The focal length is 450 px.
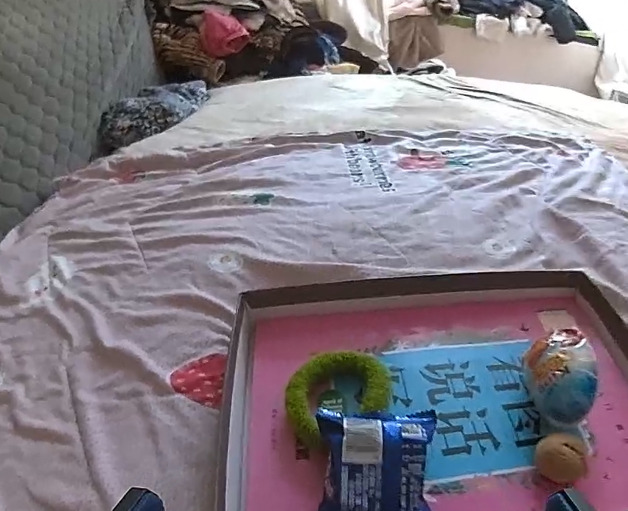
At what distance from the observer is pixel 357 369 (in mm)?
307

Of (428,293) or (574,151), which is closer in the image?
(428,293)

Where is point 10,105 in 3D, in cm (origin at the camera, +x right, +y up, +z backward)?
(-58.5, 32.7, -71.2)

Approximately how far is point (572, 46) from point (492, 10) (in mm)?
556

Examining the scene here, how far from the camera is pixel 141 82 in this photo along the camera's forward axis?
1.305 metres

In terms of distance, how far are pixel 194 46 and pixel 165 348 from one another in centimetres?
143.5

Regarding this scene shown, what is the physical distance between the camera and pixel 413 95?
3.754 ft

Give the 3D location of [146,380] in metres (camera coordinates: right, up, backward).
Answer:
(-0.134, -0.092, -0.333)

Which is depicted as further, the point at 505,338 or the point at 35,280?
the point at 35,280

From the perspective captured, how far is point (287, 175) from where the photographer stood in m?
0.627

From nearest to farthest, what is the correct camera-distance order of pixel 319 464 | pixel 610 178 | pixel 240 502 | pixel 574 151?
pixel 240 502, pixel 319 464, pixel 610 178, pixel 574 151

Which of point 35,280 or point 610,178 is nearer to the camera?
point 35,280

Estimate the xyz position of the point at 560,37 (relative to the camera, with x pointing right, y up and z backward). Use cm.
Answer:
(141.4, 142.7, -227.3)

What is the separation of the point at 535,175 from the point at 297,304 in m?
0.442

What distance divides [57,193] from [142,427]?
561mm

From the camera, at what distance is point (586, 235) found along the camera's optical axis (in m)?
0.444

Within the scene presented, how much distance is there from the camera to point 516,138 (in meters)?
0.760

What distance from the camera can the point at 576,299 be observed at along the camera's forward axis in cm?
36.7

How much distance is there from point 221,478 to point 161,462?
0.065 m

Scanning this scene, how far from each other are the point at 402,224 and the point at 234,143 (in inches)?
16.95

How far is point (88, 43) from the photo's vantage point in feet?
3.301

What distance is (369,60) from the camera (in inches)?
77.95

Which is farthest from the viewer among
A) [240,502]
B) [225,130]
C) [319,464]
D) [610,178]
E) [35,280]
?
[225,130]
